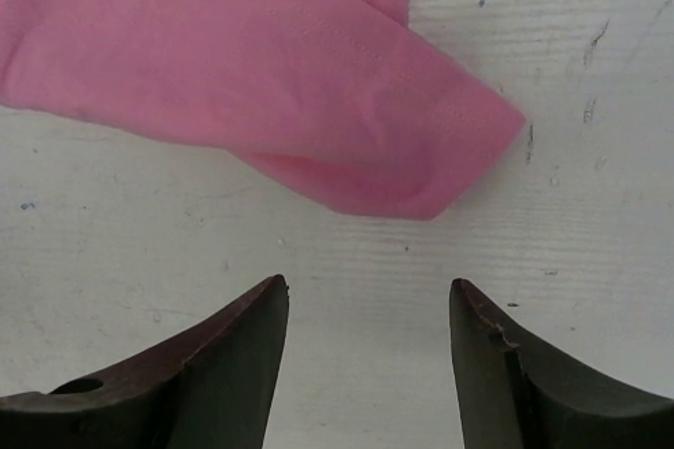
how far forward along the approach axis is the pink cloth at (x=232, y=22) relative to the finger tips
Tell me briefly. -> I'd say 111 mm.
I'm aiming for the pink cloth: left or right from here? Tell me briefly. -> Looks like left.
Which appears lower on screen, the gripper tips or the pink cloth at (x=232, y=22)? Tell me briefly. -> In the picture, the gripper tips appear lower than the pink cloth at (x=232, y=22).
